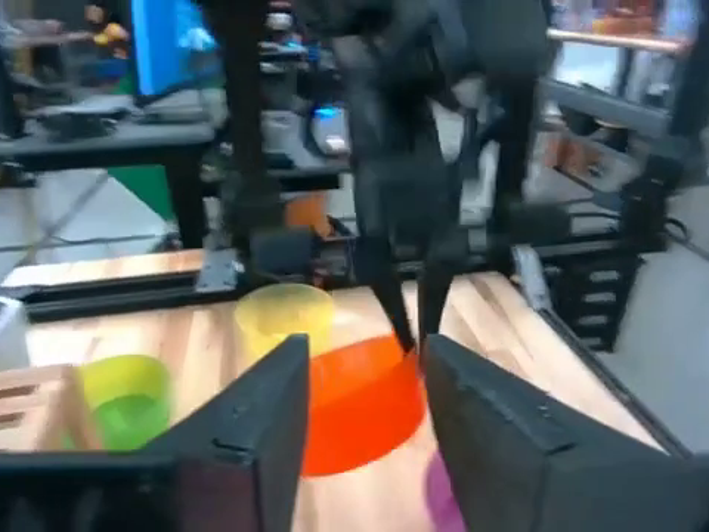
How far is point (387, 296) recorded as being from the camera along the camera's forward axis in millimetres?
290

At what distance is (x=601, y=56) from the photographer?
298.0cm

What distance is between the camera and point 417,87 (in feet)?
0.860

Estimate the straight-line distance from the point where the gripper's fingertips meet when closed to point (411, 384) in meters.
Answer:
0.188

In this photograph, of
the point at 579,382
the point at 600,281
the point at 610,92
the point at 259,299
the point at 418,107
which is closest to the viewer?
the point at 418,107

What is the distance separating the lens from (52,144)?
941 mm

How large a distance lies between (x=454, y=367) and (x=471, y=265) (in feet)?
2.183

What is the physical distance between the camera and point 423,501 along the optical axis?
0.398 metres

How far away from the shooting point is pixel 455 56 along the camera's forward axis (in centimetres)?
22.9

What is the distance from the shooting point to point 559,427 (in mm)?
66

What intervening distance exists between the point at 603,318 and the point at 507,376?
31.97 inches

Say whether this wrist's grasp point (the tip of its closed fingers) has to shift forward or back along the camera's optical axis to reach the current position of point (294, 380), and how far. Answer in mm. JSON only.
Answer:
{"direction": "back", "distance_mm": 29}

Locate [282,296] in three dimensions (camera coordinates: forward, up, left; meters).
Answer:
(0.624, -0.040, 0.095)

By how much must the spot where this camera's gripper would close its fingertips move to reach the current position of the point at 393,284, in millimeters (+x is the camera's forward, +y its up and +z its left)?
(178, 9, -20)

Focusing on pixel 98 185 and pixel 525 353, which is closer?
pixel 525 353

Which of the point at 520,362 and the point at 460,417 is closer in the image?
the point at 460,417

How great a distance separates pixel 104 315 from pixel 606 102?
2.805 metres

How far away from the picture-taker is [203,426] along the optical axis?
63 millimetres

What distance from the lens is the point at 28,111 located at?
985mm

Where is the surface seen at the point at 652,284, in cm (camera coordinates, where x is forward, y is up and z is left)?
(227.9, -8.6, -136.8)

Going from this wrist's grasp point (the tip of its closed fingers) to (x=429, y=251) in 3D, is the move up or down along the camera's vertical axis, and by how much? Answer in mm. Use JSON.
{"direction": "up", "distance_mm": 29}

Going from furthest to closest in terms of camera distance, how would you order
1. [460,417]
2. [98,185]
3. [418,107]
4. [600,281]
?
[98,185] > [600,281] > [418,107] > [460,417]

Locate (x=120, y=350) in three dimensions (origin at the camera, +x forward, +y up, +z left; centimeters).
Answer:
(57.6, -10.6, 29.2)

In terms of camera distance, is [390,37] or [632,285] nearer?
[390,37]

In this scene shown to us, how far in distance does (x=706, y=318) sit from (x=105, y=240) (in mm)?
3020

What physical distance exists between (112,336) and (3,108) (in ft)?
2.185

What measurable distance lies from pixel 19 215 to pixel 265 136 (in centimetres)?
336.9
